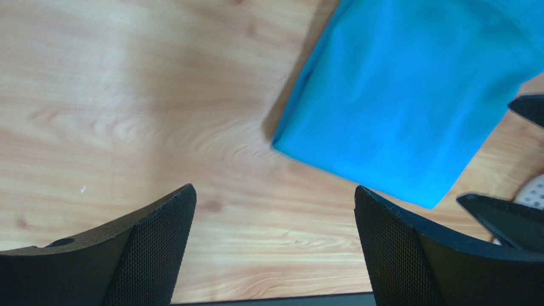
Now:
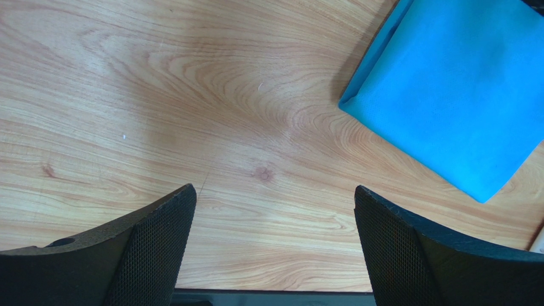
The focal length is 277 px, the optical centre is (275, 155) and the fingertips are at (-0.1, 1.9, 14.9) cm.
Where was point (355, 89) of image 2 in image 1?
[281, 130]
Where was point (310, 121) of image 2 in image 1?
[248, 159]
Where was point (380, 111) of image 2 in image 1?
[308, 147]
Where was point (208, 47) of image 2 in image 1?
[144, 112]
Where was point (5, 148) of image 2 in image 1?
out of view
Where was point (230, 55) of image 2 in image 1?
[166, 115]
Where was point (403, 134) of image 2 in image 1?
[334, 163]
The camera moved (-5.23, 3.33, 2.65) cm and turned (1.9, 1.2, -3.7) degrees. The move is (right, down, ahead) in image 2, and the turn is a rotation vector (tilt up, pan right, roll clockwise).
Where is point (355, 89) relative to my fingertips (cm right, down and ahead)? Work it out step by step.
Match in image 1: (281, 130)
Lens distortion: small
Corrected for the turn = (281, 130) rotated by (-1.9, -1.2, 3.7) degrees = (276, 139)
Disparity in x = 276 - 355 = -79 px
Pixels from centre = 276 - 275 = 1 px
Depth = (focal length * move right - pixels from centre * move ahead) / disparity = (277 * (-5.23) - 1 * 2.65) / (-79) = (-1448.71 - 2.65) / (-79) = -1451.36 / (-79) = 18.4 cm
Right of the camera = (x - centre x) * depth / focal length = (355 - 275) * 18.4 / 277 = 5.3 cm
Down from the camera = (y - centre y) * depth / focal length = (89 - 155) * 18.4 / 277 = -4.4 cm
From the fingertips = (right, down, depth) - fingertips = (5.3, -4.4, 18.4) - (-0.1, 1.9, 14.9) = (5.4, -6.3, 3.5) cm
Between the fingers? no
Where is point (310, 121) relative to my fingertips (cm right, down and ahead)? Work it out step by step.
Match in image 1: (248, 159)
Lens distortion: small
Corrected for the turn = (248, 159) rotated by (-1.9, -1.2, 3.7) degrees = (242, 166)
Disparity in x = 242 - 310 = -68 px
Pixels from centre = 242 - 275 = -33 px
Depth = (focal length * move right - pixels from centre * move ahead) / disparity = (277 * (-5.23) - (-33) * 2.65) / (-68) = (-1448.71 - (-87.45)) / (-68) = -1361.26 / (-68) = 20.0 cm
Right of the camera = (x - centre x) * depth / focal length = (310 - 275) * 20.0 / 277 = 2.5 cm
Down from the camera = (y - centre y) * depth / focal length = (121 - 155) * 20.0 / 277 = -2.5 cm
From the fingertips = (right, down, depth) - fingertips = (2.5, -2.5, 20.0) - (-0.1, 1.9, 14.9) = (2.6, -4.4, 5.1) cm
Between the fingers? no
